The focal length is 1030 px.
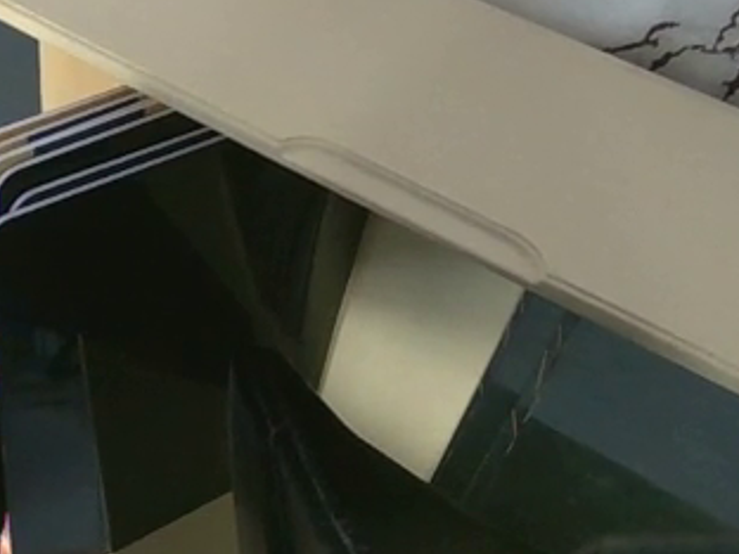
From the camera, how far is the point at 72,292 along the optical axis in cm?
10.8

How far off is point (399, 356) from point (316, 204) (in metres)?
0.041

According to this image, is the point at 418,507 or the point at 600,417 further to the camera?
the point at 600,417

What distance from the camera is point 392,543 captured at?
0.079 meters

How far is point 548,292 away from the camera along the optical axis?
0.285ft

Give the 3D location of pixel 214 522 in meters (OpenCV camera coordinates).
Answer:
(-0.024, 0.038, 0.160)

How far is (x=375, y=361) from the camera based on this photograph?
0.163 meters

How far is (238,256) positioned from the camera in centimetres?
12.1

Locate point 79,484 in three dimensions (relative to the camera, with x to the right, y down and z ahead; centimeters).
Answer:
(-3.7, 2.7, 12.8)

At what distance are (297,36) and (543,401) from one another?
0.073 m

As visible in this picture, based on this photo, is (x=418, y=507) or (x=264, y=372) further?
(x=264, y=372)

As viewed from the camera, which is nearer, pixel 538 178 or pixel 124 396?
pixel 538 178

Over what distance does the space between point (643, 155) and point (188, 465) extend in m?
0.073

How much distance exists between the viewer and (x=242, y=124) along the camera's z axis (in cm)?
9.0

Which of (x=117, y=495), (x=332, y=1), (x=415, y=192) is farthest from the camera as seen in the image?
(x=117, y=495)

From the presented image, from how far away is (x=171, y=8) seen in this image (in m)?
0.102

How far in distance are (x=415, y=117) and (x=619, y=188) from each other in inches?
0.75

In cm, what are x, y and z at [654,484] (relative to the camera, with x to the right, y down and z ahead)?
(3.8, 2.8, 15.1)

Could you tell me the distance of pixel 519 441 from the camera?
16.0 centimetres

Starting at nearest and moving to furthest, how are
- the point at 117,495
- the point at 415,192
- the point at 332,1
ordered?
the point at 415,192
the point at 332,1
the point at 117,495

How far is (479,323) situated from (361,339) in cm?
2.1

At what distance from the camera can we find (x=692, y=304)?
0.089m

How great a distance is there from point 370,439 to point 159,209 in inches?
3.01
